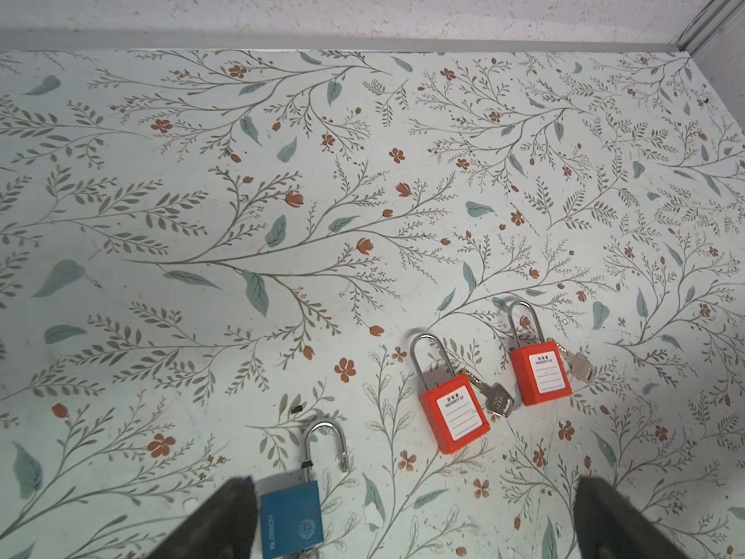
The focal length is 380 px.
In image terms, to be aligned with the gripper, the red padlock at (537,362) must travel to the left.
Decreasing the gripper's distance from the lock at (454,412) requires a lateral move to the right.
